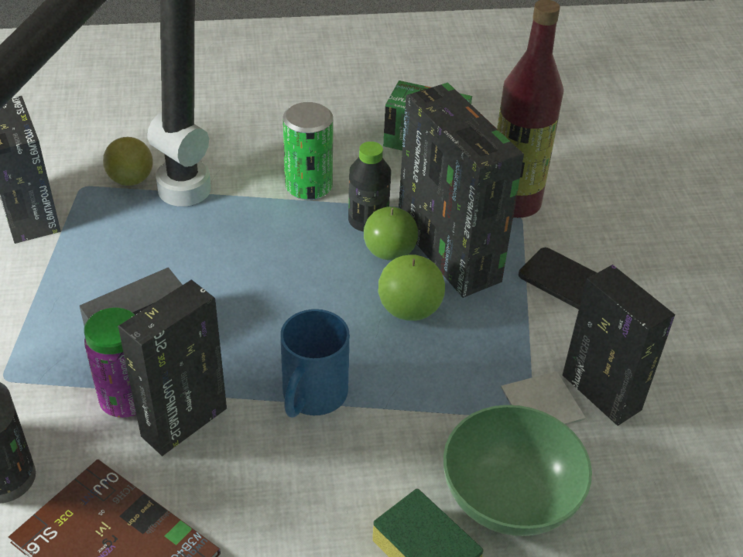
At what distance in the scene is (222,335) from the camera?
1.247m

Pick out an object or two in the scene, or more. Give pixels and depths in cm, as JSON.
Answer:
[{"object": "tile", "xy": [545, 397], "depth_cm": 119.1}, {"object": "bottle", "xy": [533, 107], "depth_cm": 128.8}]

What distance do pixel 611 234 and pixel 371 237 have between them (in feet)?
1.096

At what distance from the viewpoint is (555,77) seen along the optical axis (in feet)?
4.209

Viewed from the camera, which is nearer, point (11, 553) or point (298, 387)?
point (11, 553)

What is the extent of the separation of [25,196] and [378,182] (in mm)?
444

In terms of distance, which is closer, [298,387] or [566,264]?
[298,387]

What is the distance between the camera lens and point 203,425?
1.149 metres

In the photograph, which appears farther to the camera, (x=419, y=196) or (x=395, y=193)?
(x=395, y=193)

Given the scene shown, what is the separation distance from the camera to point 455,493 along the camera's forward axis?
3.390 ft

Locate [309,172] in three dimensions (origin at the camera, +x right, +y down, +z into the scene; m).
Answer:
(-0.082, -0.141, 1.390)

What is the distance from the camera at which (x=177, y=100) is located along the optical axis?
4.296 feet

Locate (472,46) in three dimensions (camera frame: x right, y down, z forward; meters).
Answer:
(0.167, -0.384, 1.719)

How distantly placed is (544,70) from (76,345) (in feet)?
2.142

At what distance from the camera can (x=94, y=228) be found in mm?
1374

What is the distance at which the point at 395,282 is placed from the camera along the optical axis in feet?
4.029

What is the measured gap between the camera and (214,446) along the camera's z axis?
113.3 cm

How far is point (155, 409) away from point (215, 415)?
0.106 m
